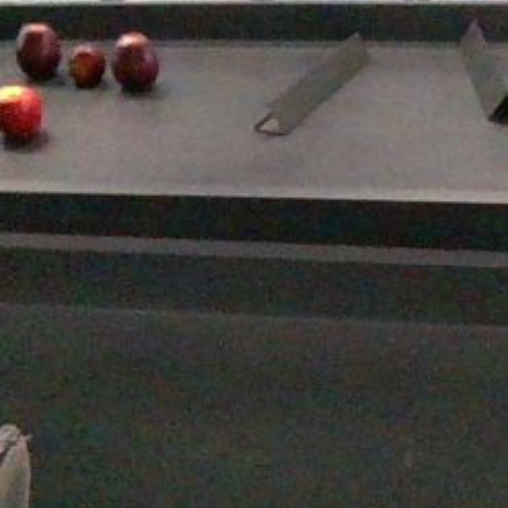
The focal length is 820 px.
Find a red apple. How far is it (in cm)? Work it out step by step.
Pixel: (15, 105)
Edge pixels: (15, 85), (15, 140)
Apparent size = 140 - 85 = 55 px
Real size ~ 7.6 cm
Distance = focal length * real size / apparent size = 820 * 7.6 / 55 = 113.3 cm
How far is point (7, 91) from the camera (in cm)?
112.1
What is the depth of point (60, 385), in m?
0.70
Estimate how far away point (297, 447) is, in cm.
63.6
